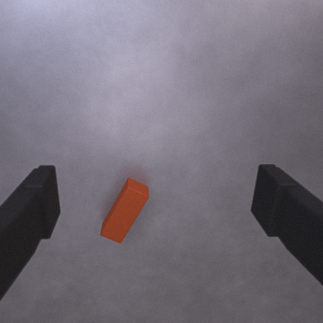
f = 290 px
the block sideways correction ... Left by 0.8 inches.
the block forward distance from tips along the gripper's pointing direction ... 7.1 inches.
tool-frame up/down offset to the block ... Down by 5.0 inches.
